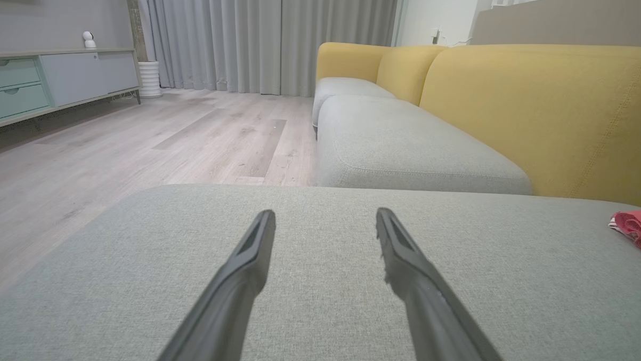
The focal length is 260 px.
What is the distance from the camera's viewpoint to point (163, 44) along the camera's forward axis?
133.46 inches

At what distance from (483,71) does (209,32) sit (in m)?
3.42

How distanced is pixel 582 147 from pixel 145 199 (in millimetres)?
946

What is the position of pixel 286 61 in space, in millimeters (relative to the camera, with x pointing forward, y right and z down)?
(3518, -451, -1569)

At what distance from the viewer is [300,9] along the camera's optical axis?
3.27m

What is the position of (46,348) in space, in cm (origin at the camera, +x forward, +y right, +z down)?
(18.6, -21.7, 13.2)

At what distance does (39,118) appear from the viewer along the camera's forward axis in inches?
77.25

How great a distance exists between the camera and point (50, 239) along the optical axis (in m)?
0.81

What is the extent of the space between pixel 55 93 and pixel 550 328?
8.303ft

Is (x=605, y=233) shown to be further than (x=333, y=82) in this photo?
No

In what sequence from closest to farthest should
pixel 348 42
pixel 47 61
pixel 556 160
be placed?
pixel 556 160, pixel 47 61, pixel 348 42

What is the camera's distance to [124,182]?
117.4 cm

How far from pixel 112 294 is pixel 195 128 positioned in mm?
1961

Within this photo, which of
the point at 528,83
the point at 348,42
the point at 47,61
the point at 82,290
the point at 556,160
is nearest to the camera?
the point at 82,290

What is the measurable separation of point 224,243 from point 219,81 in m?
3.80

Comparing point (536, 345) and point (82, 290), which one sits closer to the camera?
point (536, 345)

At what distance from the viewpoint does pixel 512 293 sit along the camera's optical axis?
249mm

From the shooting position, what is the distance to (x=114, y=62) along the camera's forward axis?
2.21 m

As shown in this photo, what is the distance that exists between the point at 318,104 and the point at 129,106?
1939mm

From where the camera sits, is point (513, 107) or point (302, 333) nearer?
point (302, 333)

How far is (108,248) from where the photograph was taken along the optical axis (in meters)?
0.29

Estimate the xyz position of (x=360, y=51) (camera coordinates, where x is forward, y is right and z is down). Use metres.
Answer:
(2.648, 0.398, -1.281)

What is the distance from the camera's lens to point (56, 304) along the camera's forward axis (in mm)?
223
